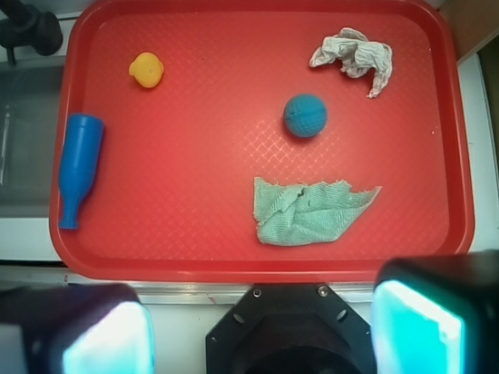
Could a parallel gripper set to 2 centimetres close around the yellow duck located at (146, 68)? No
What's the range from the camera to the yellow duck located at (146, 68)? Estimated at 29.2 centimetres.
